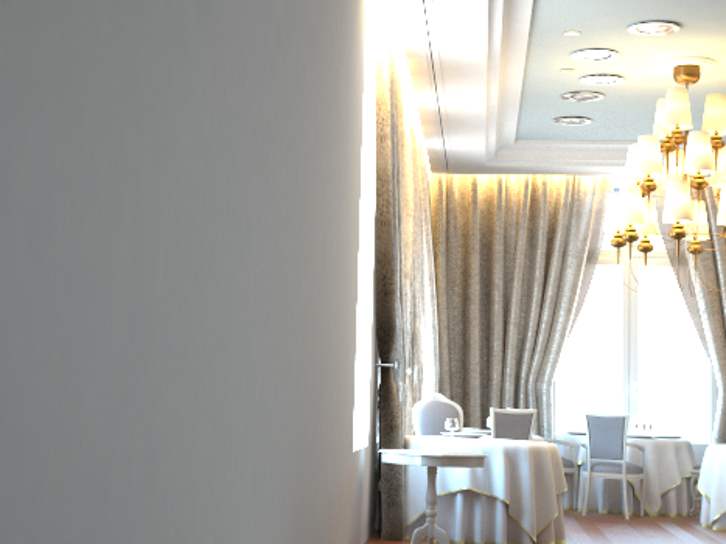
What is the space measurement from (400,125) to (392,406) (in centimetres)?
245

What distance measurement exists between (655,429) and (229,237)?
2022 cm

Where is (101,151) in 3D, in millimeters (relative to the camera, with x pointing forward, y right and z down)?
(3210, -616, -284)

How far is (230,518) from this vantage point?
508 cm

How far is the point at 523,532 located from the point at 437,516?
706 millimetres

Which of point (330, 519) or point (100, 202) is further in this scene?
point (330, 519)

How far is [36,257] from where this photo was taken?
2.75 meters

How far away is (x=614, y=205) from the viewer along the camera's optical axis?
42.5 ft

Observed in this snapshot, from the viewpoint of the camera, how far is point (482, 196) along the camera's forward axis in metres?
18.1

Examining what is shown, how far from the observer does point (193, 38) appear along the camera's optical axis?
4208 millimetres

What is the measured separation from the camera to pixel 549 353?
57.4 feet

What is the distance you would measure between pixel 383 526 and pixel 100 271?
8620mm

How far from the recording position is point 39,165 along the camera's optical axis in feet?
9.03

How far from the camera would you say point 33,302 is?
274 cm

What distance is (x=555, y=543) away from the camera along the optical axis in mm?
11991

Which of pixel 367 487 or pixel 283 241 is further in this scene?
pixel 367 487

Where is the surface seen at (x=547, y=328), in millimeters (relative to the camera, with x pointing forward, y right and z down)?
(17573, 2281, 698)

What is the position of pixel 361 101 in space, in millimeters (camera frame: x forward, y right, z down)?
(10065, -14, -1242)

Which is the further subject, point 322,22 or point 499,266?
point 499,266

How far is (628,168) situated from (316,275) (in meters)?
6.18

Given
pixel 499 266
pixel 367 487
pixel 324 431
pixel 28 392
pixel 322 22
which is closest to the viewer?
pixel 28 392

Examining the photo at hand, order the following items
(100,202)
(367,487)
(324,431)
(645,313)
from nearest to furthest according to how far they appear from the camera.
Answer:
(100,202), (324,431), (367,487), (645,313)

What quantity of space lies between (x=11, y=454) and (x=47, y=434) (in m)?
0.22
